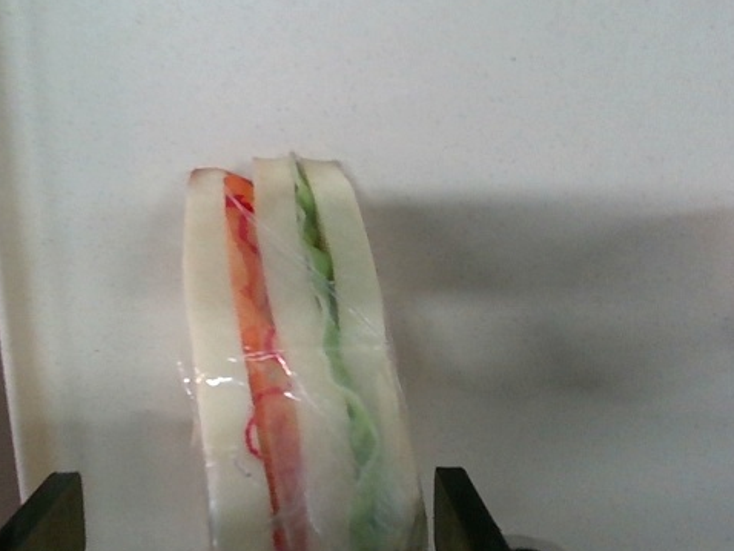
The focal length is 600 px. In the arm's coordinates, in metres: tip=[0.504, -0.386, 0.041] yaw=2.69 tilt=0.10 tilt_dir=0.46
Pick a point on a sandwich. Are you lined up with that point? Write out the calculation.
Sandwich: at (295, 390)
Going straight down, the gripper lands at: (255, 451)
Error right in the image ≈ 0.013 m
Error up in the image ≈ 0.034 m
Image right, in the arm's axes = (cos(yaw), sin(yaw)) = (cos(2.69), sin(2.69)) = (-0.900, 0.436)
Image up, in the arm's axes = (-sin(yaw), cos(yaw)) = (-0.436, -0.900)
Move = error right × image right + error up × image up = 0.013 × (-0.900, 0.436) + 0.034 × (-0.436, -0.900) = (-0.027, -0.025) m
Target = tip + move = (0.504, -0.386) + (-0.027, -0.025) = (0.477, -0.411) m
Distance to move = √((-0.027)² + (-0.025)²) = 0.037 m
Lined up (within 0.02 m)? 0.037 ≥ 0.02, so no
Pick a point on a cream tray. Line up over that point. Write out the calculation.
Cream tray: at (541, 68)
Going straight down, the gripper lands at: (255, 451)
Error right in the image ≈ 0.079 m
Error up in the image ≈ 0.102 m
Image right, in the arm's axes = (cos(yaw), sin(yaw)) = (cos(2.69), sin(2.69)) = (-0.900, 0.436)
Image up, in the arm's axes = (-sin(yaw), cos(yaw)) = (-0.436, -0.900)
Move = error right × image right + error up × image up = 0.079 × (-0.900, 0.436) + 0.102 × (-0.436, -0.900) = (-0.116, -0.057) m
Target = tip + move = (0.504, -0.386) + (-0.116, -0.057) = (0.388, -0.443) m
Distance to move = √((-0.116)² + (-0.057)²) = 0.129 m
Lined up before the move (within 0.02 m)? 0.129 ≥ 0.02, so no
